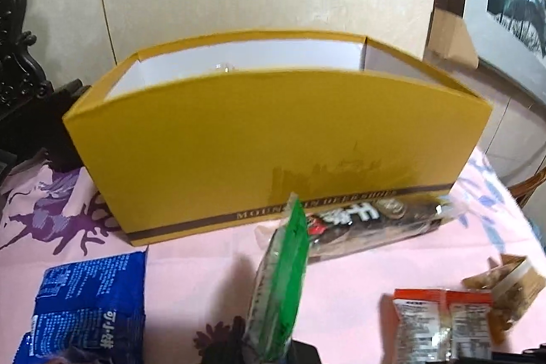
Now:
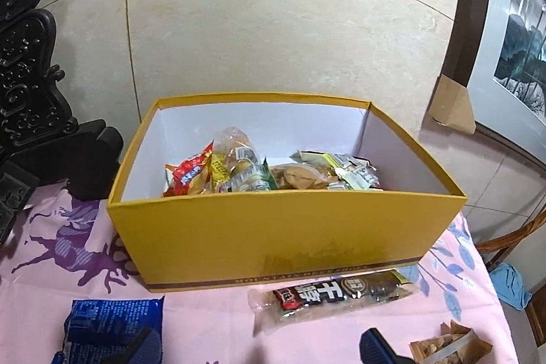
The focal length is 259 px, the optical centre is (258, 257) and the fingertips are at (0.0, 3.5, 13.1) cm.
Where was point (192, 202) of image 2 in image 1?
[169, 91]
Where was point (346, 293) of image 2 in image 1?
[382, 214]
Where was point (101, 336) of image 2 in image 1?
[70, 303]
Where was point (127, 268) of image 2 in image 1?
[108, 225]
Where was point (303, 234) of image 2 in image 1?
[318, 134]
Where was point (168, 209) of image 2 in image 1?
[139, 105]
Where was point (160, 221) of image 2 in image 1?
[130, 127]
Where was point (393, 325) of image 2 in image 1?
[439, 259]
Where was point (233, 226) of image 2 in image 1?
[227, 123]
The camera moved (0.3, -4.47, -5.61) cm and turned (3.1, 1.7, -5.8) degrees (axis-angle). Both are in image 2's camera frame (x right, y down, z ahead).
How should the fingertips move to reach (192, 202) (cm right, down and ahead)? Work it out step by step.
Same point in image 1: (169, 91)
Lens distortion: too large to triangulate
Depth ≈ 16.1 cm
Right of the camera ≈ -4.3 cm
Down from the camera ≈ -3.6 cm
Offset = (right, down, depth) - fingertips = (-4.3, -3.6, 16.1) - (0.0, 3.5, 13.1) = (-4.3, -7.1, 3.0) cm
Is that point where the fingertips would close? no
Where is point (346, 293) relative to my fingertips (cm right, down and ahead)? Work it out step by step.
Same point in image 1: (382, 214)
Lens distortion: too large to triangulate
Depth ≈ 22.2 cm
Right of the camera ≈ 7.9 cm
Down from the camera ≈ 3.2 cm
Offset = (right, down, depth) - fingertips = (7.9, 3.2, 22.2) - (0.0, 3.5, 13.1) = (7.9, -0.3, 9.1) cm
Is that point where the fingertips would close? no
